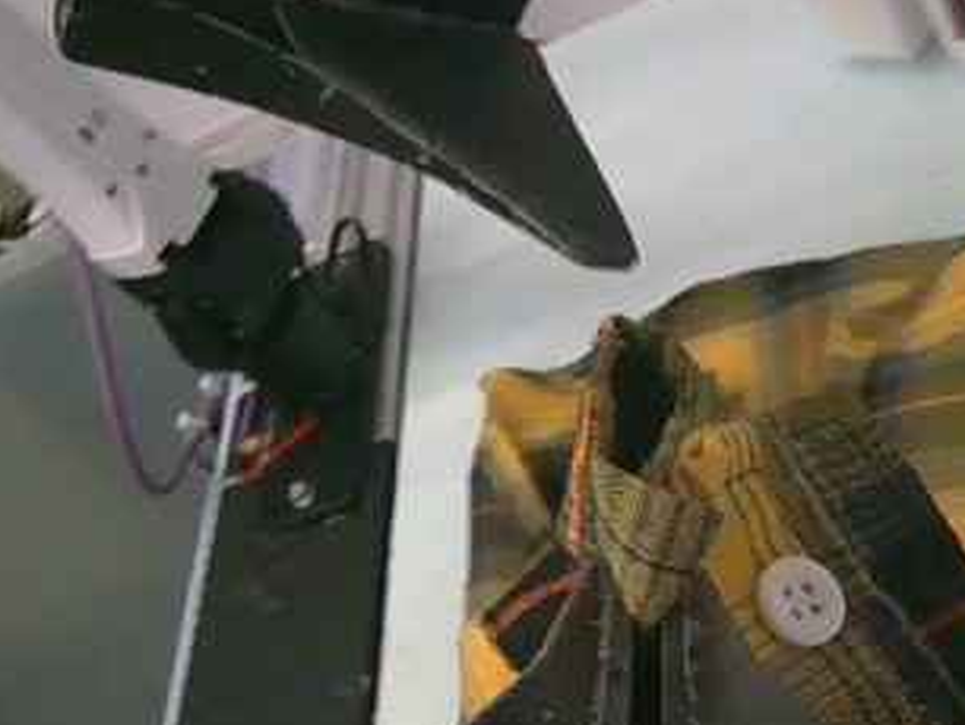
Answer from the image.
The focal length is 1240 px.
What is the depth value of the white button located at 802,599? Close to 15 centimetres.
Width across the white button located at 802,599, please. It's about 1 centimetre across.
